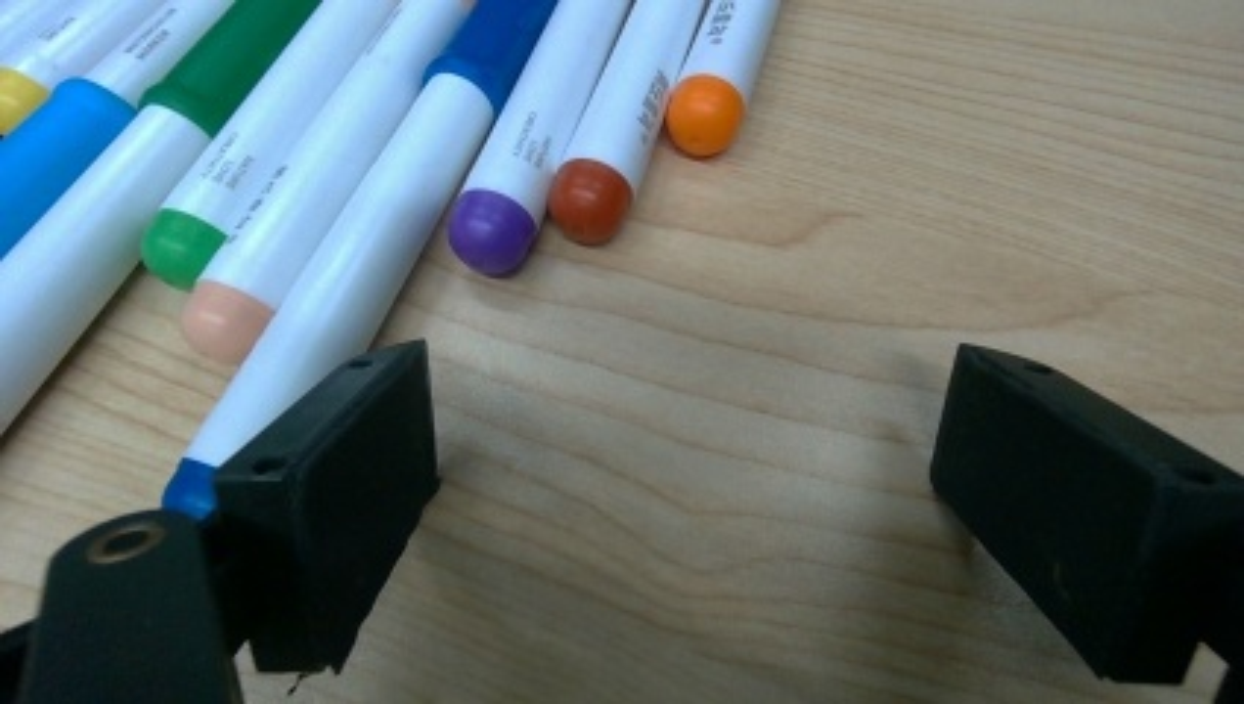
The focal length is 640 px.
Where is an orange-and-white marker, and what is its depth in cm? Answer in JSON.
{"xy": [720, 74], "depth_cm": 12.4}
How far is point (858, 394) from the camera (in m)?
0.108
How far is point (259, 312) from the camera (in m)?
0.103
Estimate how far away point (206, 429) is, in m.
0.091
